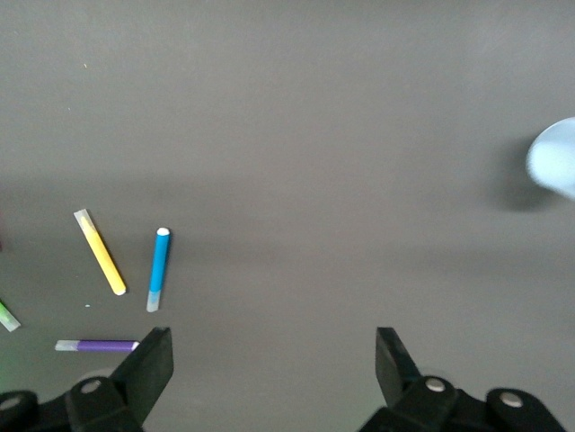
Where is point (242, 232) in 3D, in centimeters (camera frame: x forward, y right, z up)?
(46.3, -6.4, -2.0)

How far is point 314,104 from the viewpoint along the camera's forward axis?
1.322 ft

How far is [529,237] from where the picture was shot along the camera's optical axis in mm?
440

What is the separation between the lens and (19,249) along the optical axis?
0.49 meters

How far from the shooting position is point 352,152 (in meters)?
0.42

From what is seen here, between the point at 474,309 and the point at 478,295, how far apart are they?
0.02 m

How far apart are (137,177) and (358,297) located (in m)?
0.34

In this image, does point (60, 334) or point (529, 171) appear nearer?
point (529, 171)

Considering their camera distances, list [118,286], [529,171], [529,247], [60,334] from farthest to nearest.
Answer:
[60,334] > [118,286] > [529,247] > [529,171]

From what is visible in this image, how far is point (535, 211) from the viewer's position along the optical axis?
428 millimetres

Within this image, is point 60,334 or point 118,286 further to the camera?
point 60,334

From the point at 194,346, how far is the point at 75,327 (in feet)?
0.62

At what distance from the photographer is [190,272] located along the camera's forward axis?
1.605 feet

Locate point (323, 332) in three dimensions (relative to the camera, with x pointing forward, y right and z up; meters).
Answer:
(0.509, 0.049, -0.169)

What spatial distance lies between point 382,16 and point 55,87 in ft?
1.27

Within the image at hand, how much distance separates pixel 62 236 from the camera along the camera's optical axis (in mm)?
483

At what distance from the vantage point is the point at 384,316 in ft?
1.62

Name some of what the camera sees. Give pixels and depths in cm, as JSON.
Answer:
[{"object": "pale blue cup", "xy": [557, 166], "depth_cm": 39.6}, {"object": "blue marker", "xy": [159, 268], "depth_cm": 47.9}]
